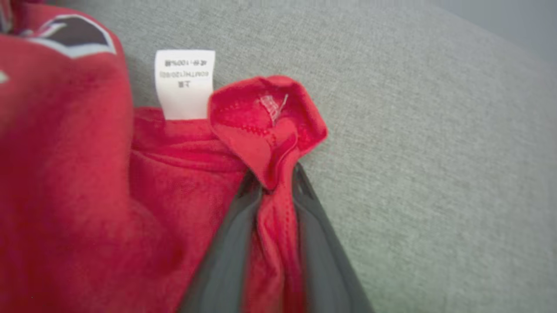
pixel [260, 58] or the white care label at [185, 83] nearer to camera
The white care label at [185, 83]
Let me know the depth of pixel [348, 215]. Measure in inches. Round it.
Approx. 4 inches
If I drew a straight line from pixel [318, 136] to pixel [136, 189], how long would it be? Measure in inches. Round it.
Approx. 3 inches
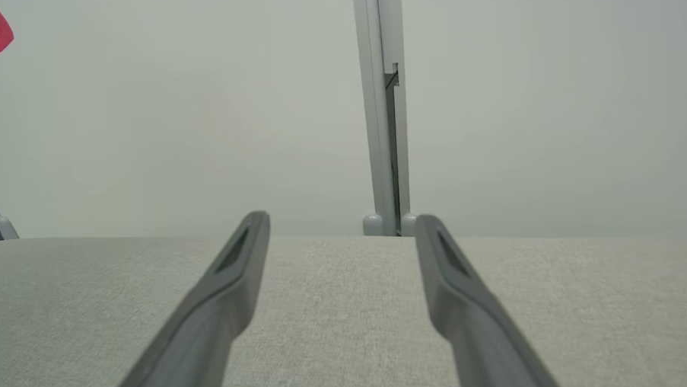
Let me know the depth of the pale wall panel at [586, 86]. Measure in inches. Round it.
Approx. 20 inches
If I drew a straight line from pixel [58, 381] to pixel [561, 99], how long would it be? Measure in inches. Round it.
Approx. 25 inches
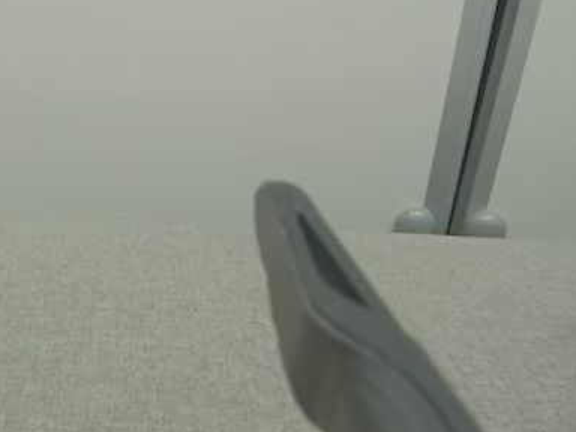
Let me know the depth of pixel [566, 387]. Measure in inches. Round it.
Approx. 14 inches
If I drew a straight line from pixel [227, 119] to pixel [474, 204], how long would it be? Measure in inches. Round it.
Approx. 11 inches
